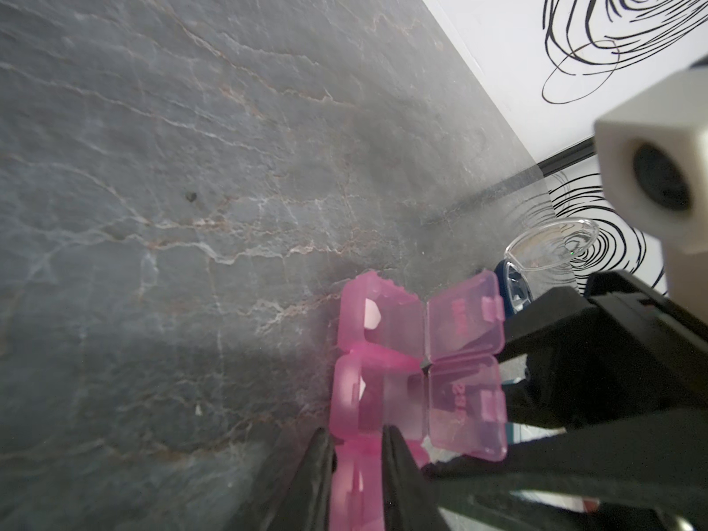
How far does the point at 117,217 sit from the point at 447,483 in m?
0.12

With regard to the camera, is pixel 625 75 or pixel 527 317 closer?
pixel 527 317

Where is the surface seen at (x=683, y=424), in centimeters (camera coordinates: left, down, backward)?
(-8.4, 3.8, -7.5)

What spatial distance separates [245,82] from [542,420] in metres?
0.20

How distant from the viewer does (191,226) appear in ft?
0.31

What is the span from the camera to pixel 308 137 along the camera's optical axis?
0.15m

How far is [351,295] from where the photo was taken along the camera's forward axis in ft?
0.42

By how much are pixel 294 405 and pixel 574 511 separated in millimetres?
104

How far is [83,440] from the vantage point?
0.216ft

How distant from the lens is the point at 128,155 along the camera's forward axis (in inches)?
3.49

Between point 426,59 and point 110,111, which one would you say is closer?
point 110,111

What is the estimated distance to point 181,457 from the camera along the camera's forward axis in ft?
0.25

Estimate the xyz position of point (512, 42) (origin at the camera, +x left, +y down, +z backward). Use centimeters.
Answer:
(-25.1, -33.0, -47.2)

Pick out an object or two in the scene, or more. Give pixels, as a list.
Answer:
- pink pillbox [392, 331]
- dark round pillbox [516, 284]
- raised lids [466, 322]

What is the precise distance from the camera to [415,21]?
327mm

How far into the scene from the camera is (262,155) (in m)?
0.12

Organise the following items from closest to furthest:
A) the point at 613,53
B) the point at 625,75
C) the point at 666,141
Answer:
the point at 666,141
the point at 613,53
the point at 625,75

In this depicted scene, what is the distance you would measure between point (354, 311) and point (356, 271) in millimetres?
28
